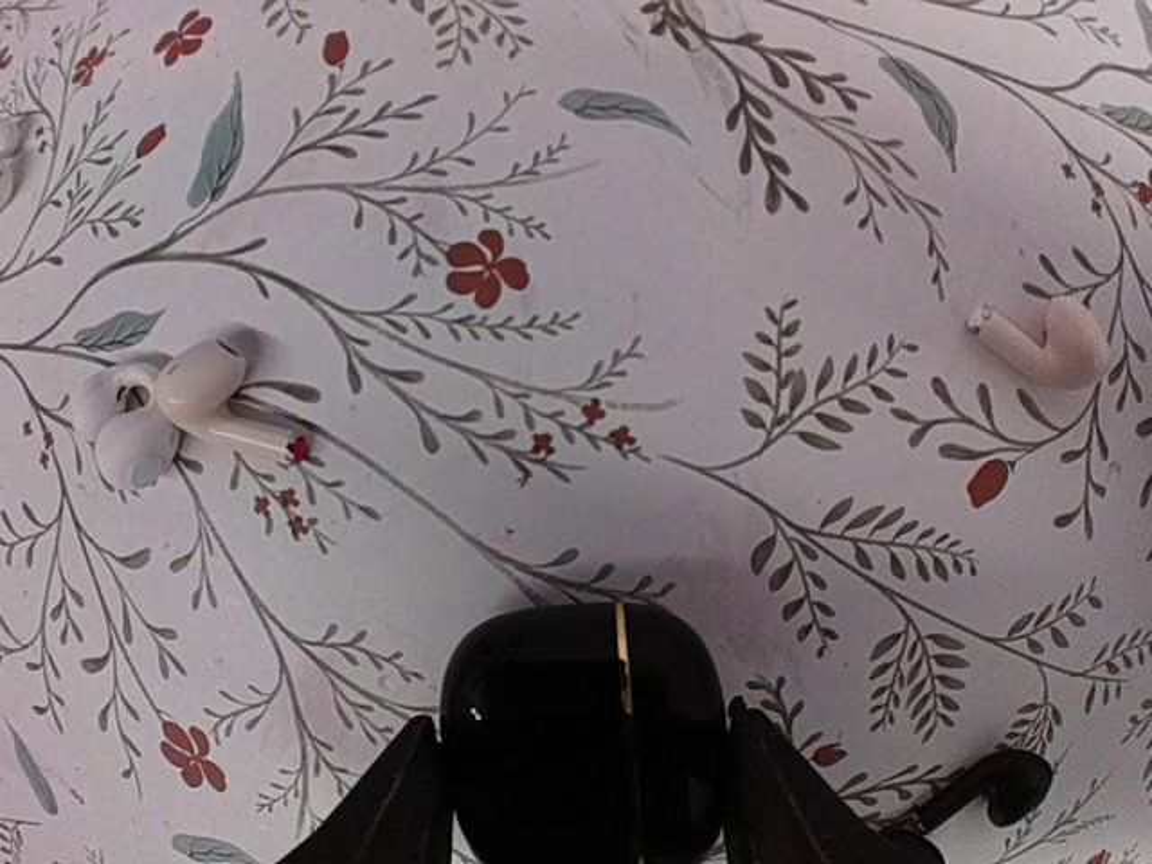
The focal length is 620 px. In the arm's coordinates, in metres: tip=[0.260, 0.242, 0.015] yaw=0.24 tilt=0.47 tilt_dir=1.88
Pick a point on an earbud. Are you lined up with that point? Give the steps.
Earbud: pixel (198, 386)
Where the gripper would land: (586, 742)
Gap right in the picture ≈ -0.067 m
Gap up in the picture ≈ 0.062 m
Picture right, in the arm's axes = (cos(yaw), sin(yaw)) = (cos(0.24), sin(0.24)) = (0.971, 0.238)
Picture up, in the arm's axes = (-sin(yaw), cos(yaw)) = (-0.238, 0.971)
Move = gap right × picture right + gap up × picture up = -0.067 × (0.971, 0.238) + 0.062 × (-0.238, 0.971) = (-0.080, 0.044) m
New position = tip + move = (0.260, 0.242) + (-0.080, 0.044) = (0.180, 0.286) m
Distance to move = √((-0.080)² + 0.044²) = 0.091 m
Lined up (within 0.02 m)? 0.091 ≥ 0.02, so no
